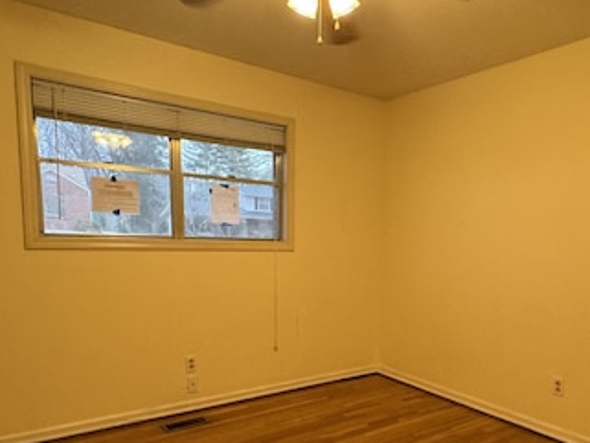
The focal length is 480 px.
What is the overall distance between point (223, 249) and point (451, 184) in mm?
1693

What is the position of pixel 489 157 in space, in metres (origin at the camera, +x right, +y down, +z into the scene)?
(1.33, -0.42, 3.18)

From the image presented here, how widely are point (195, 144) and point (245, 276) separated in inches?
36.7

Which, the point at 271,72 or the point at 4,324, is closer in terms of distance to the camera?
the point at 4,324

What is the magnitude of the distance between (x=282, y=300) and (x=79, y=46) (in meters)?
1.95

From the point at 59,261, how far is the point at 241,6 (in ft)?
5.56

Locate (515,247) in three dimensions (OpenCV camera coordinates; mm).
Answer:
(1444, 170, 2949)

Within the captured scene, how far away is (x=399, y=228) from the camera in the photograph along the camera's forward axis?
155 inches

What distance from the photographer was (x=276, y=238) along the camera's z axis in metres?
3.71

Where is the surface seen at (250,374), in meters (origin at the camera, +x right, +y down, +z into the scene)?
(-0.30, 1.13, 3.47)

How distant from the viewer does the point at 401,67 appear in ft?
10.9

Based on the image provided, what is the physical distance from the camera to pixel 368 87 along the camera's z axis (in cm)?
384

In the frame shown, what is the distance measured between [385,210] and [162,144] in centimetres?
182

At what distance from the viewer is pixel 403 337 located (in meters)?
3.84

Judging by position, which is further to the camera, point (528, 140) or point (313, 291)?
point (313, 291)

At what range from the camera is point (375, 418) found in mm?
2989

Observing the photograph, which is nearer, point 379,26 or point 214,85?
point 379,26

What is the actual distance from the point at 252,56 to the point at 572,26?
190 centimetres

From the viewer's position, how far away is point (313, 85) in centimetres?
381

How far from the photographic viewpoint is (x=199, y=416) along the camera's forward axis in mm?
3131

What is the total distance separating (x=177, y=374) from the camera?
10.5ft
